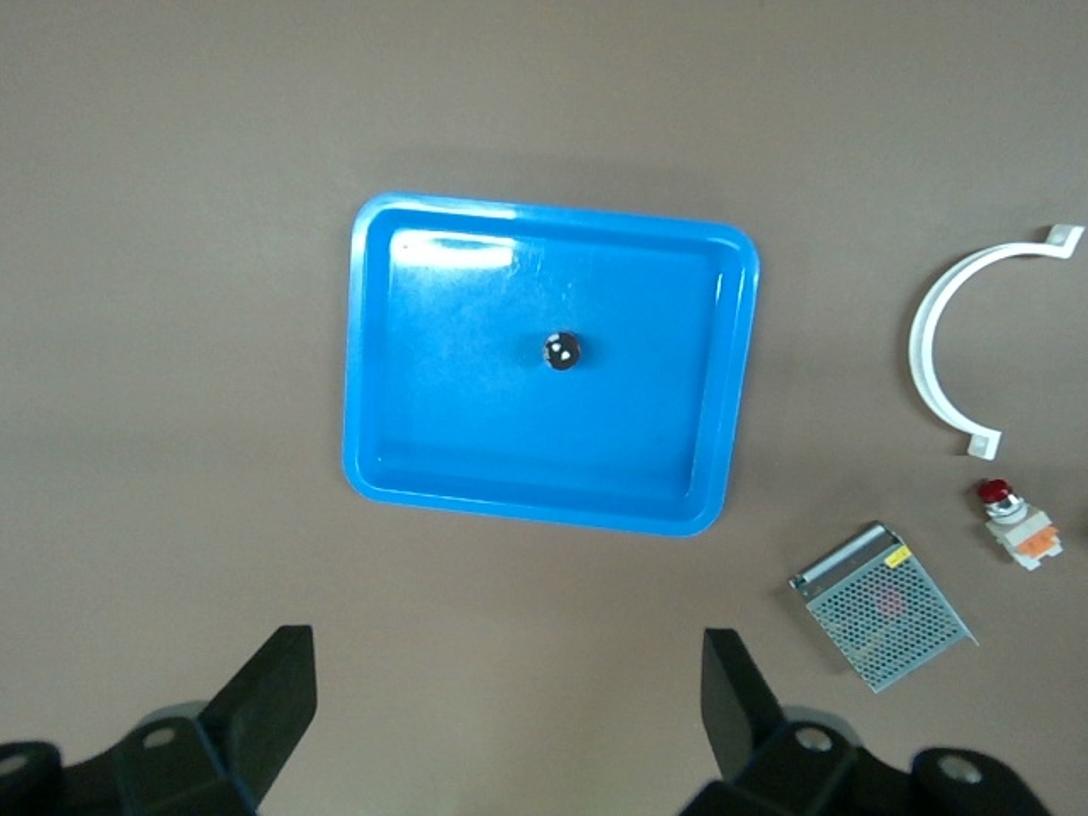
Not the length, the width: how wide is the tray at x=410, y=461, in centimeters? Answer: That'd be about 33.6 centimeters.
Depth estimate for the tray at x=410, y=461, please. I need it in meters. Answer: 0.603 meters, roughly.
